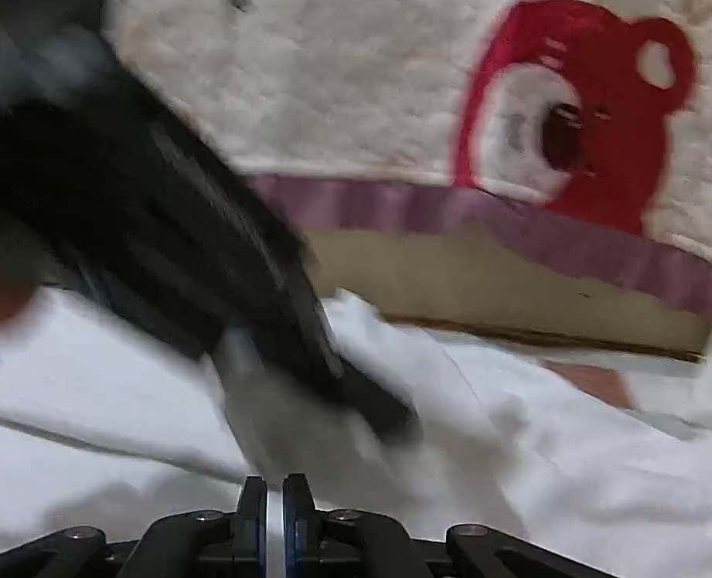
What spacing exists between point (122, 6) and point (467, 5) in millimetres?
320

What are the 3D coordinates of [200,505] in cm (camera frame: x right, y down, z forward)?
(-7.3, 10.2, 25.1)

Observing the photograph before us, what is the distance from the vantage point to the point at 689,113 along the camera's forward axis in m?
0.40

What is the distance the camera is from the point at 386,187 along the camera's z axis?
0.47 metres

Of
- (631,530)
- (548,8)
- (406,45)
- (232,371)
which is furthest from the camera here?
(406,45)

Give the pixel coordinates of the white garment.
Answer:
[550, 443]

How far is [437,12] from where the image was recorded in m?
0.42

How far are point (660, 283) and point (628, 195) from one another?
0.08 meters

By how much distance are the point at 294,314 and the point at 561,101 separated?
33.4 centimetres

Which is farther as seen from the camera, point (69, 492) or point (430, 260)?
point (430, 260)

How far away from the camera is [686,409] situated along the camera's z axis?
0.35 metres

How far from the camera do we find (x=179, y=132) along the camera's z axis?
125 mm

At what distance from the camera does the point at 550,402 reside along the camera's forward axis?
366mm

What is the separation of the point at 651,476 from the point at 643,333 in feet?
0.66

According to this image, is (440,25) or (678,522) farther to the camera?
(440,25)

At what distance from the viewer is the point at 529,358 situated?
436 mm

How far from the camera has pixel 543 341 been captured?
46.8 centimetres

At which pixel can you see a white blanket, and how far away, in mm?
(434, 18), 427 mm

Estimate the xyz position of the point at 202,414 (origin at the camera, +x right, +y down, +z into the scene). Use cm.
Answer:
(-9.3, 7.6, 33.4)
